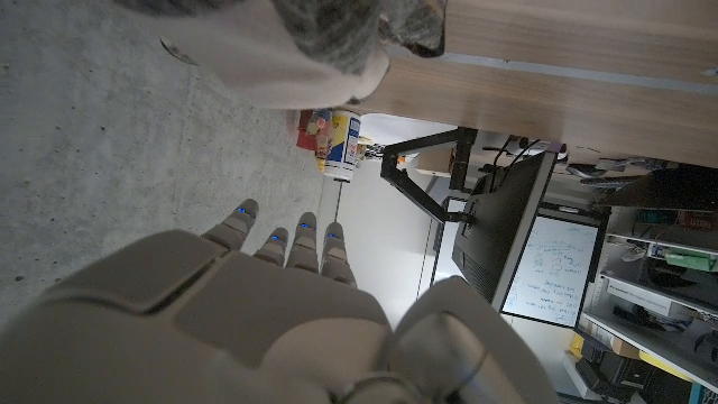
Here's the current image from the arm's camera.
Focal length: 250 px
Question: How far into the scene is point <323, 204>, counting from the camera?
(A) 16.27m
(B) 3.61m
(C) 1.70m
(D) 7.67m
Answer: (C)

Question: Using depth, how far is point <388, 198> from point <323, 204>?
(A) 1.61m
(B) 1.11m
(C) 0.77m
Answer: (C)

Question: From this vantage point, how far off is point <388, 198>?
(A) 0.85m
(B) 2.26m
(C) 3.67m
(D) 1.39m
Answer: (B)

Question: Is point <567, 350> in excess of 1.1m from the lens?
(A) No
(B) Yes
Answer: (B)

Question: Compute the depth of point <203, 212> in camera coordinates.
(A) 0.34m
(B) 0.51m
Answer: (B)

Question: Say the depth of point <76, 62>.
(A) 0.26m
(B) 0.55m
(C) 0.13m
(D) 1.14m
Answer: (A)

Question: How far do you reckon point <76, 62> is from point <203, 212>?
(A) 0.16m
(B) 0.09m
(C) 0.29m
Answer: (C)

